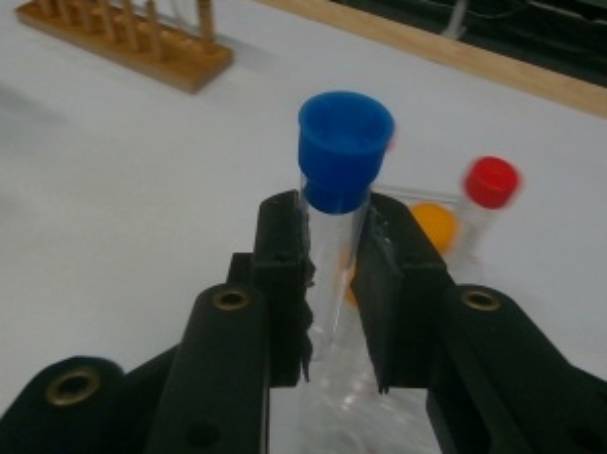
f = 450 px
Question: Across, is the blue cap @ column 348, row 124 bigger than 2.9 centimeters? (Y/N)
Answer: N

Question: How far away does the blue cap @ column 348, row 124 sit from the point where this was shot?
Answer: roughly 6.4 centimeters

